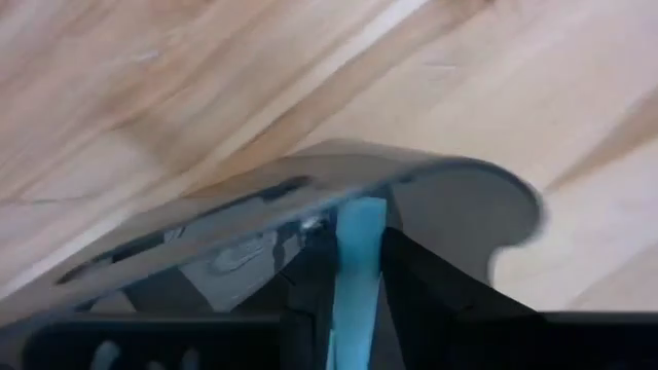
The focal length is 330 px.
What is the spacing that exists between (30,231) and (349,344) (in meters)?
0.13

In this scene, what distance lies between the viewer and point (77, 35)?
10.9cm

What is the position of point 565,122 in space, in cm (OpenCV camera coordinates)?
(10.7, -3.0, 15.0)

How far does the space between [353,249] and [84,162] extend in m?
0.10

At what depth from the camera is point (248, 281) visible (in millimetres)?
150

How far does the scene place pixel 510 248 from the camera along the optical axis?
167mm

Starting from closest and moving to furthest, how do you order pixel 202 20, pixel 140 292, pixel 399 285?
pixel 399 285 < pixel 202 20 < pixel 140 292

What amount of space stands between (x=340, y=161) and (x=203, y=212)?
0.193ft

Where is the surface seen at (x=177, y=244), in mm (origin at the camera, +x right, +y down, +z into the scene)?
(-63, 23, 136)

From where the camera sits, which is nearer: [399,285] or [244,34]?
[399,285]

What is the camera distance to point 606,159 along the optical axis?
0.525 feet

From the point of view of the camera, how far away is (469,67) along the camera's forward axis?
0.14 metres

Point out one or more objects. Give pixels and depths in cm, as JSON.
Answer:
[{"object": "light blue spoon handle", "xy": [359, 256], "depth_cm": 9.3}]

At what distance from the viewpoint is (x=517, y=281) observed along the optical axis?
0.17 m

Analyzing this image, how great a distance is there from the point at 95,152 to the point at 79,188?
0.62 inches

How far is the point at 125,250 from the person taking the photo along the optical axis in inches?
5.28

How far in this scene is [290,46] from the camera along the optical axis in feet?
0.40

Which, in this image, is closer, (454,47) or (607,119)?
(454,47)
